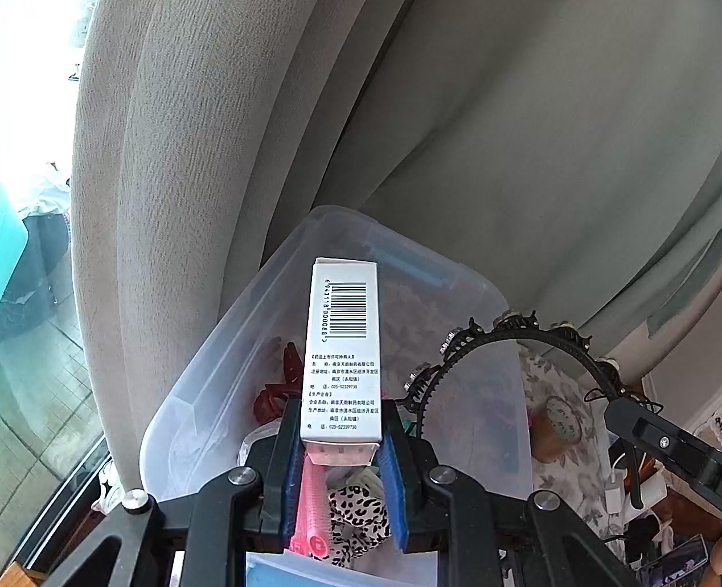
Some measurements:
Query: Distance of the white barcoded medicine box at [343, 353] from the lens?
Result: 4.2 inches.
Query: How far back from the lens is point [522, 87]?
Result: 11.9 inches.
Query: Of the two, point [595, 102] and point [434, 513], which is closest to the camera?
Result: Point [434, 513].
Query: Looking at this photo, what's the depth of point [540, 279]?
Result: 18.5 inches.
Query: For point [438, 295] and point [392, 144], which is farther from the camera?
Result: Point [392, 144].
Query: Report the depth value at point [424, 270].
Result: 12.7 inches.
